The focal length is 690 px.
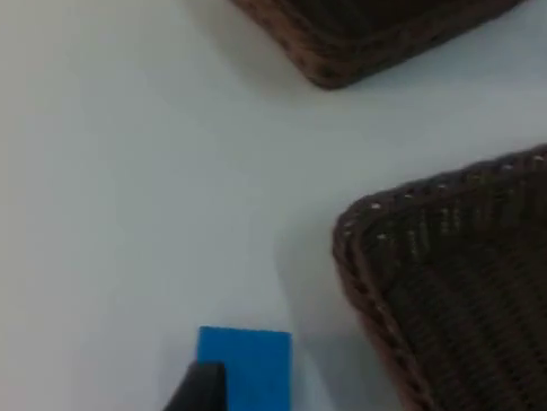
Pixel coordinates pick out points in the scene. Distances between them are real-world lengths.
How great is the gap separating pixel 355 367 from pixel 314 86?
21.6 cm

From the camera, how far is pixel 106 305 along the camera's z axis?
407 millimetres

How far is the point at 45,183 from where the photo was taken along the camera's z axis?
44.4 cm

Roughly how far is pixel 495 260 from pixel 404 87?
0.510 ft

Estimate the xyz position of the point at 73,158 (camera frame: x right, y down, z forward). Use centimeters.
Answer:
(-13.3, -3.1, 45.7)

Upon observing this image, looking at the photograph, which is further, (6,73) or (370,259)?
(6,73)

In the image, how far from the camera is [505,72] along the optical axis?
558mm

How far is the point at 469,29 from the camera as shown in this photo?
0.567 m

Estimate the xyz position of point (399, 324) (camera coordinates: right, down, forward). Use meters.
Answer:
(0.075, 0.071, 0.415)

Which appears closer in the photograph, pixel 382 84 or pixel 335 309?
pixel 335 309

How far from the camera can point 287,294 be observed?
428mm

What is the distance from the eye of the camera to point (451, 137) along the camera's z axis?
20.26 inches

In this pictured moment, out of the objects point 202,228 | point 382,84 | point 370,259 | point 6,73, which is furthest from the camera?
point 382,84

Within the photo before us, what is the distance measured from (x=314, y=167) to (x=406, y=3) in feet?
0.572

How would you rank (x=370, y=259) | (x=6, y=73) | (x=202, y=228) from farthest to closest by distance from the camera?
(x=6, y=73) > (x=202, y=228) > (x=370, y=259)

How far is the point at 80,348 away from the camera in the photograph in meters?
0.391

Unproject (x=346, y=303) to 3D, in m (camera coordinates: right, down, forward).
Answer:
(0.046, 0.061, 0.431)

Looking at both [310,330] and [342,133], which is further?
[342,133]

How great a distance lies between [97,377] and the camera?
1.259 ft

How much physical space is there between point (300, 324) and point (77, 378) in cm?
13.3

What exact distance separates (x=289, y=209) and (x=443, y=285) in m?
0.109

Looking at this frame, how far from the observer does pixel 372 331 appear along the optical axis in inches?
14.18

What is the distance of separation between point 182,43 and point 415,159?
194 mm
